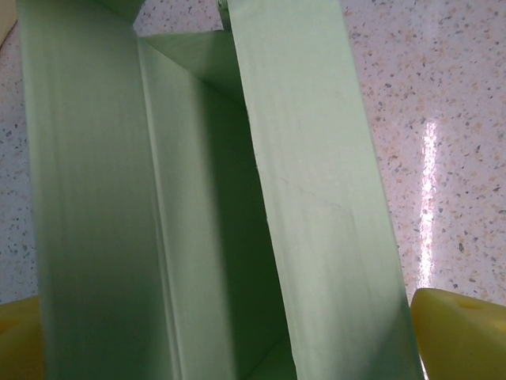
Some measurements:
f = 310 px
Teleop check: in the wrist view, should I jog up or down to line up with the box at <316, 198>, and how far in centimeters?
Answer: up by 3.2
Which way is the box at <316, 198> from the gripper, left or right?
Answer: right
